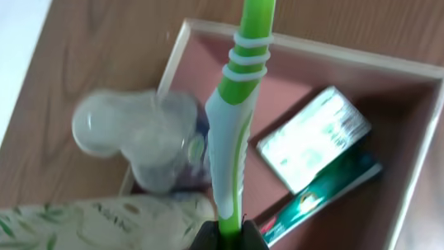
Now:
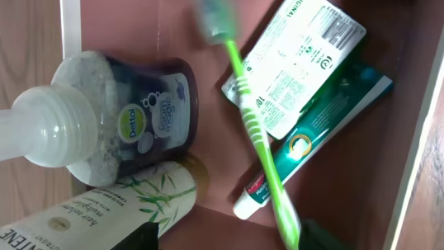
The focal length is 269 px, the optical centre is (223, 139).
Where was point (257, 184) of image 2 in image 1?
[268, 226]
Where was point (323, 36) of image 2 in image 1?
[342, 125]
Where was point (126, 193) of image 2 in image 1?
[174, 203]
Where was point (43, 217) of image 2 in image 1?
[117, 201]
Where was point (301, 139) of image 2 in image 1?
[311, 197]
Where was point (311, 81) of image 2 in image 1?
[327, 154]
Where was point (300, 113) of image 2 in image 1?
[315, 175]
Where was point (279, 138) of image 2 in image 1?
[295, 191]
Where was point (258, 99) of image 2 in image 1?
[285, 159]
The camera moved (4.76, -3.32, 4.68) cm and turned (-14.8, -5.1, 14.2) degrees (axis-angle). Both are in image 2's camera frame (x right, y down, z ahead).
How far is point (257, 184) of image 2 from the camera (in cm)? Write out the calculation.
Same point in image 1: (268, 226)
Lens distortion: small
With the camera's turn undone = (268, 226) rotated by (14.8, 5.1, -14.2) degrees = (302, 139)
Shift in x = 302 - 257 = 45 px
Pixels from centre = 302 - 223 = 79 px
Depth = (focal length * move right - pixels from centre * move ahead) / shift = (269 * 4.76 - 79 * 4.68) / 45 = (1280.44 - 369.72) / 45 = 910.72 / 45 = 20.2 cm
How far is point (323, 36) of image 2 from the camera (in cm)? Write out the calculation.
Same point in image 1: (342, 125)
Lens distortion: small
With the camera's turn undone = (342, 125) rotated by (14.8, 5.1, -14.2) degrees = (364, 15)
Shift in x = 364 - 323 = 41 px
Pixels from centre = 364 - 223 = 141 px
Depth = (focal length * move right - pixels from centre * move ahead) / shift = (269 * 4.76 - 141 * 4.68) / 41 = (1280.44 - 659.88) / 41 = 620.56 / 41 = 15.1 cm
